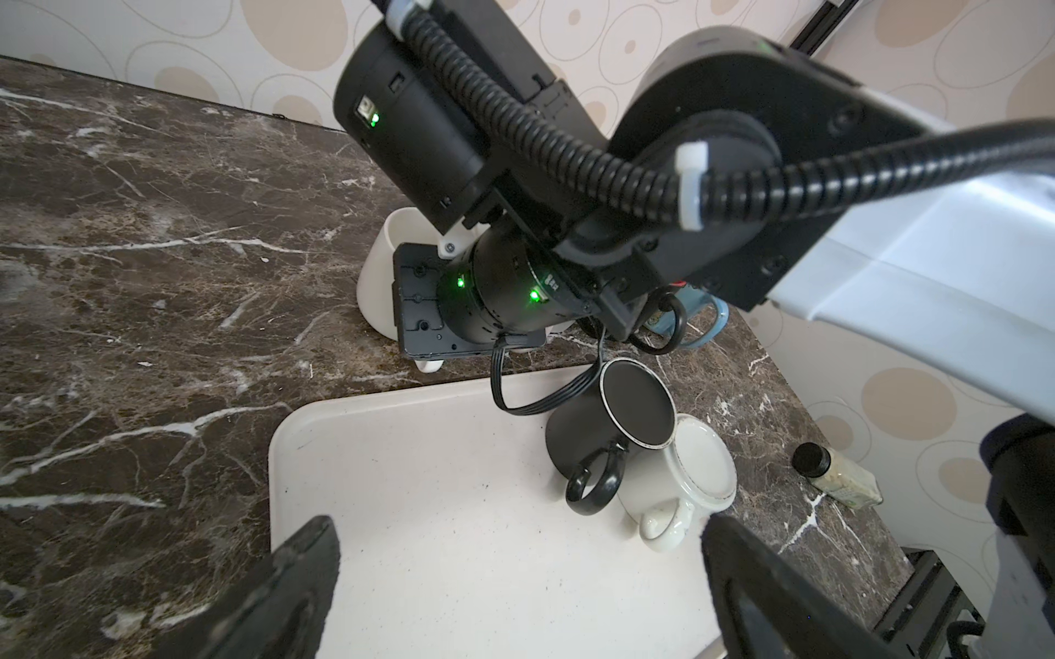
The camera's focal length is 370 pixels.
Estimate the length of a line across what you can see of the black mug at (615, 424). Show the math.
Actual span: about 12.2 cm
Opposite edges: (563, 475), (660, 380)
Span in pixels = sqrt((660 - 563)^2 + (475 - 380)^2) = 136 px
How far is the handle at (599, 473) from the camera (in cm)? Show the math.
Actual span: about 6.0 cm
Opposite edges: (578, 512), (617, 441)
Span in pixels = sqrt((617 - 578)^2 + (512 - 441)^2) = 81 px
Distance from the camera = focal length * actual span / span in pixels = 370 * 6.0 / 81 = 27.4 cm
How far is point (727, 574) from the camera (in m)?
0.085
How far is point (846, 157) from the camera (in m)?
0.082
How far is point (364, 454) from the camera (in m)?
0.288
